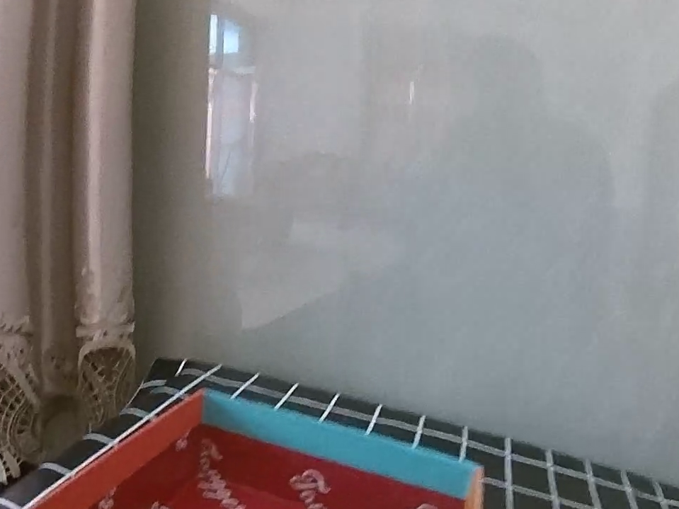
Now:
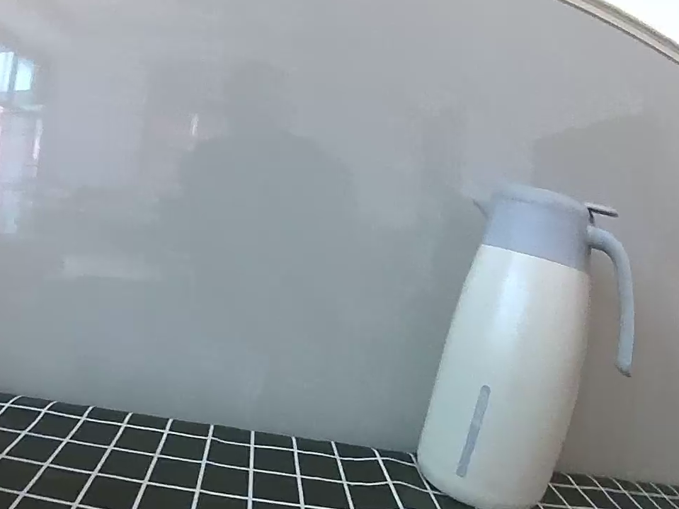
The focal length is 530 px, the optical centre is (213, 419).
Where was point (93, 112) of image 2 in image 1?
[513, 94]
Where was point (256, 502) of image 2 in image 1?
out of view
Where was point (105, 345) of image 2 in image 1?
[519, 366]
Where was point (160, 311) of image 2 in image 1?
[583, 338]
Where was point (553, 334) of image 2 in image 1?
out of view
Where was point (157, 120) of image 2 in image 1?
[585, 119]
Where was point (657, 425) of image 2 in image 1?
out of view
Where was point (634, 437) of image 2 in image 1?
out of view
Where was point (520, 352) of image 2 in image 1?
out of view
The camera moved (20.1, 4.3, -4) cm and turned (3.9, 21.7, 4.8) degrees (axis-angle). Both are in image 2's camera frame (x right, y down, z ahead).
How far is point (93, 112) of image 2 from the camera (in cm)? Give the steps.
Same point in image 1: (513, 94)
Lens distortion: too large to triangulate
Depth ≈ 44.0 cm
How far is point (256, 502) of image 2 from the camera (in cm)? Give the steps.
Same point in image 1: out of view, so can't triangulate
Depth ≈ 37.6 cm
